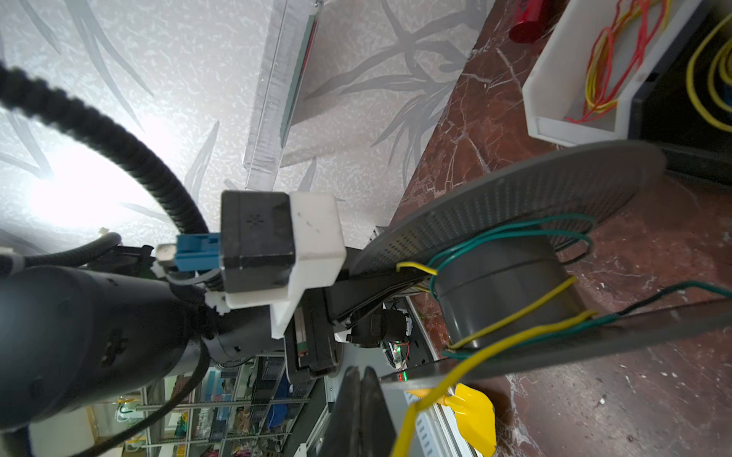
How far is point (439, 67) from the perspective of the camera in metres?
0.611

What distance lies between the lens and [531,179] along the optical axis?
116mm

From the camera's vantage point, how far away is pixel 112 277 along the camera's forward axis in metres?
0.124

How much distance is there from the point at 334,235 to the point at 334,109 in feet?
1.925

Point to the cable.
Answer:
(525, 311)

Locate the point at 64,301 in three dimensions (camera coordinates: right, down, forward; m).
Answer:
(-0.121, 0.028, 0.107)

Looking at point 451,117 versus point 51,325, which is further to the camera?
point 451,117

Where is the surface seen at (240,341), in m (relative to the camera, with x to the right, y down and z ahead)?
(-0.076, 0.068, 0.169)

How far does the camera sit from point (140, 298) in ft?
0.419

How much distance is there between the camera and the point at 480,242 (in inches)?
6.12

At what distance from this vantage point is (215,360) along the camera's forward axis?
0.173 m

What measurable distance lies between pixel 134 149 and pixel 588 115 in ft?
1.419

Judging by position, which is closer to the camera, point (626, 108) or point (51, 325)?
point (51, 325)

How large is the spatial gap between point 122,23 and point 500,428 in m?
0.873

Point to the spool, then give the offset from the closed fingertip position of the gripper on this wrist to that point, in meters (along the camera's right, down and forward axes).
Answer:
(503, 285), offset (0.087, -0.021, 0.055)

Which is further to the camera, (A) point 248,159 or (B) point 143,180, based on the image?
(A) point 248,159

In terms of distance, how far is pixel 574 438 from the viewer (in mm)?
275

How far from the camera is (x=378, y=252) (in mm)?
151

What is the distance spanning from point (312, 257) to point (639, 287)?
33.5 centimetres
